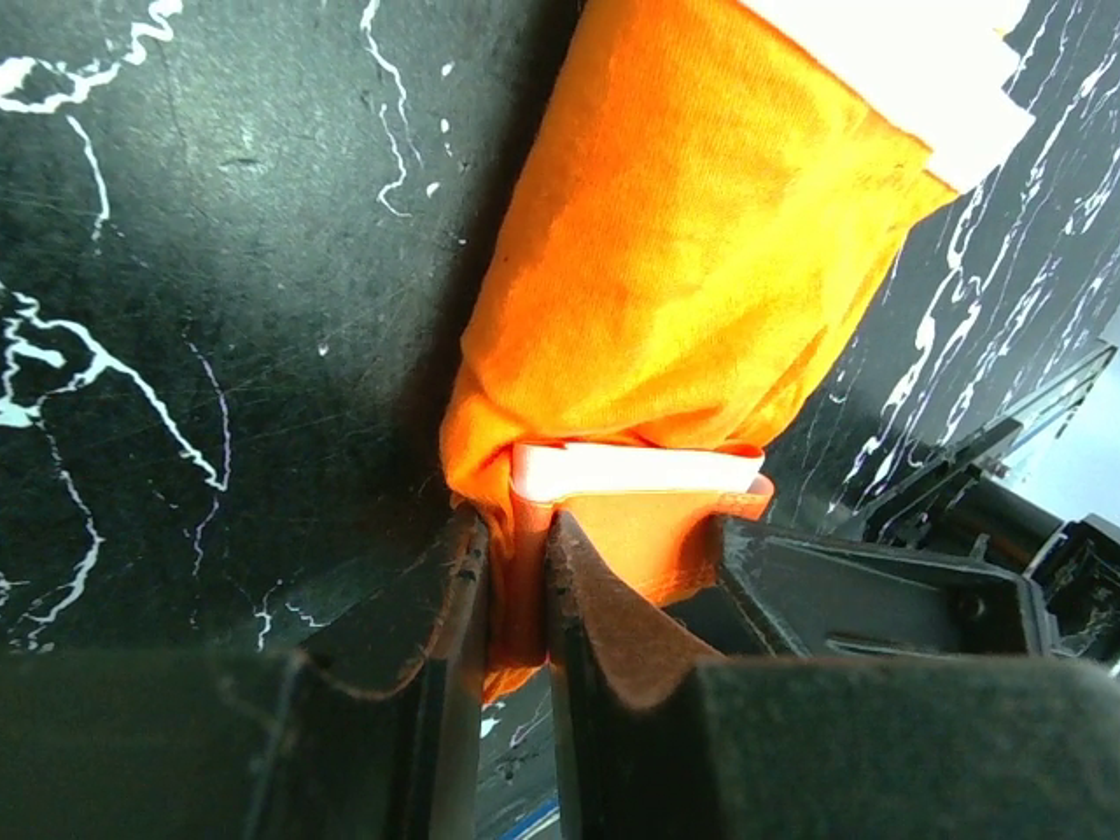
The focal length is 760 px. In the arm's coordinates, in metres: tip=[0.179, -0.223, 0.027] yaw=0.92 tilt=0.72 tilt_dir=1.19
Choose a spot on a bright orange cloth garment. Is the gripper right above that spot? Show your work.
Bright orange cloth garment: pixel (723, 191)
Going straight down, the gripper lands at: (472, 479)
Gap right in the picture ≈ 0.030 m
Gap up in the picture ≈ 0.063 m
Picture right, in the arm's axes = (cos(yaw), sin(yaw)) = (cos(0.92), sin(0.92)) = (0.606, 0.796)
Picture up, in the arm's axes = (-sin(yaw), cos(yaw)) = (-0.796, 0.606)
Move = gap right * picture right + gap up * picture up = 0.030 * (0.606, 0.796) + 0.063 * (-0.796, 0.606) = (-0.032, 0.062) m
New position = tip + move = (0.179, -0.223) + (-0.032, 0.062) = (0.147, -0.161) m
Length of the move = sqrt((-0.032)^2 + 0.062^2) = 0.070 m
Lined up (within 0.02 m)? 0.070 >= 0.02, so no
